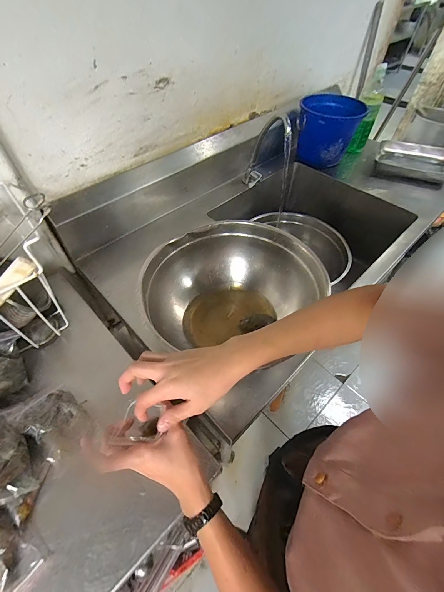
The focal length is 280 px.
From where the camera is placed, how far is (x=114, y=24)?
0.52 meters

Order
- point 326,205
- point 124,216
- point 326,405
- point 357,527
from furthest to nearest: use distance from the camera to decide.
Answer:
1. point 326,405
2. point 326,205
3. point 124,216
4. point 357,527

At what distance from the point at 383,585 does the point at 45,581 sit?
41.8cm

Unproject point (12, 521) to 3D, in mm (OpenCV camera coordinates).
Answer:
(-293, 315, 382)

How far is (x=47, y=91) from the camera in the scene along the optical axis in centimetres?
50.4

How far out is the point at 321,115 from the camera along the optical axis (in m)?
0.90

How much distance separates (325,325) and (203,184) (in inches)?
26.87

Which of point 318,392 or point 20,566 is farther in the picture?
point 318,392

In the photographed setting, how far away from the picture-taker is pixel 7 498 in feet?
1.24

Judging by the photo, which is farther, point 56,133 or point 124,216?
point 124,216

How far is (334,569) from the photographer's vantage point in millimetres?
218

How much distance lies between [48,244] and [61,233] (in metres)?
0.07

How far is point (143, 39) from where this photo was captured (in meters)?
0.56

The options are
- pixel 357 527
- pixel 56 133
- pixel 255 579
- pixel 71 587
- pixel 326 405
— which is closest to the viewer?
pixel 357 527

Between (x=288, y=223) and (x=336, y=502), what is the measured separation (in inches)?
36.50

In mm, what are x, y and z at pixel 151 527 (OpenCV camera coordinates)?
(-100, 326, 391)

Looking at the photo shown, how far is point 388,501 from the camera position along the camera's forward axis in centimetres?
22.1

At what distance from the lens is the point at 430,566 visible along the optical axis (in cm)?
18.0

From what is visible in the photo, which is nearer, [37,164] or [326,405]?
[37,164]

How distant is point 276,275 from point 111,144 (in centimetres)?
49.2

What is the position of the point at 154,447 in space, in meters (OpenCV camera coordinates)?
(-0.076, 0.173, 0.315)

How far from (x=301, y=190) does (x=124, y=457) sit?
3.224 feet

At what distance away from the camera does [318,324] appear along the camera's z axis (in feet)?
1.12
